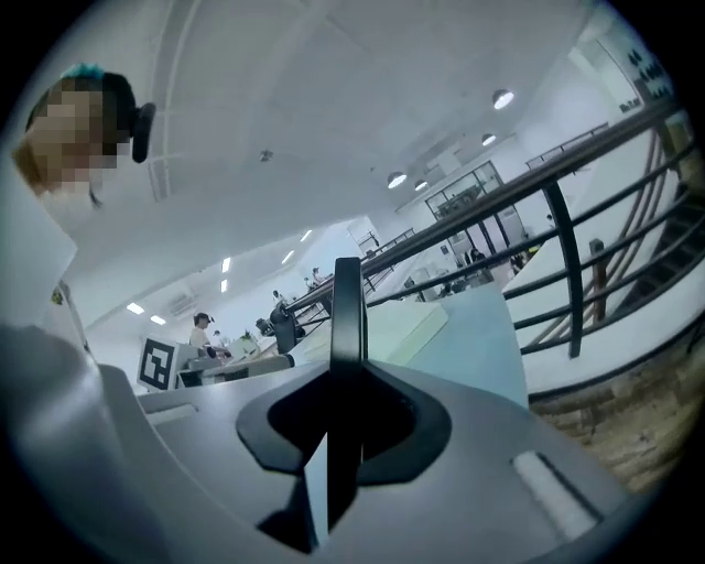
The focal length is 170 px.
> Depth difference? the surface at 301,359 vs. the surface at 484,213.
approximately 34 cm
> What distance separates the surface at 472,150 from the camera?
approximately 372 cm
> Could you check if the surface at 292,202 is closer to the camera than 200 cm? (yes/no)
no
